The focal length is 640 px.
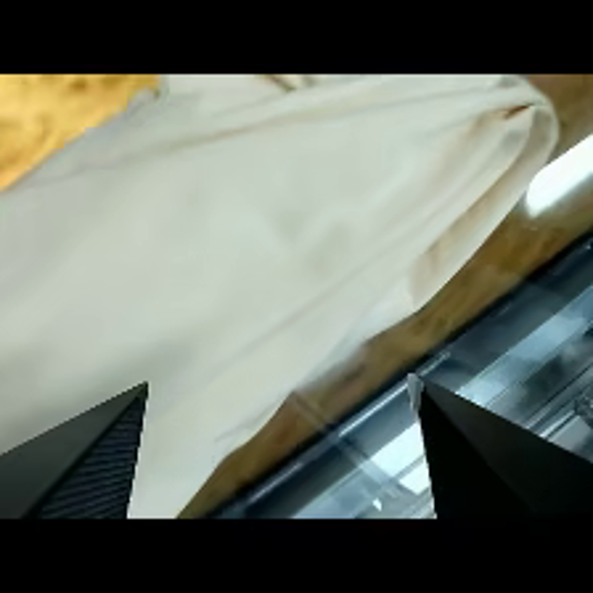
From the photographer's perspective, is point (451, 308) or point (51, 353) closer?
point (51, 353)

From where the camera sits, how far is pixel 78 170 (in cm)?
28.6

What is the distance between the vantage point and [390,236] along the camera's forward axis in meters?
0.40

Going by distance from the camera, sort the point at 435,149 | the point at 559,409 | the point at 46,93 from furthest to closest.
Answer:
the point at 559,409 > the point at 435,149 > the point at 46,93

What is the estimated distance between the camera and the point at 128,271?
31.8 centimetres

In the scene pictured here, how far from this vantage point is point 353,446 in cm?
45.9

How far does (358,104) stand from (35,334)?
208 millimetres

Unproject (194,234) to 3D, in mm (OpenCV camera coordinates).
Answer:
(-42, -38, 328)

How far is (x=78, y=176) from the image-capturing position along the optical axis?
287 mm

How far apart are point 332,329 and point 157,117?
177 mm

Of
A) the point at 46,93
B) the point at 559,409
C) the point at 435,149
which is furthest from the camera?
the point at 559,409

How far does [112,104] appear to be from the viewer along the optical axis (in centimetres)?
28.2

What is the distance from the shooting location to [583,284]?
20.49 inches

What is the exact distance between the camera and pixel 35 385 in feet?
1.04

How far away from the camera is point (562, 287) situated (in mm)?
516

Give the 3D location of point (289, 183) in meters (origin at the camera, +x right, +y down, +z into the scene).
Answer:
(0.007, -0.067, 0.345)

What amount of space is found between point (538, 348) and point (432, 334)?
112mm

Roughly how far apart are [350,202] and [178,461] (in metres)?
0.19

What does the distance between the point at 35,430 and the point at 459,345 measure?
1.016 feet

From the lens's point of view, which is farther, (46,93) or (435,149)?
(435,149)

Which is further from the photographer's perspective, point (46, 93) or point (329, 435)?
point (329, 435)

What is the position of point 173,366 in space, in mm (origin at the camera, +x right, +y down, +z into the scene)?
(-57, 33, 354)

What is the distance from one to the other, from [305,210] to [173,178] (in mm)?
82
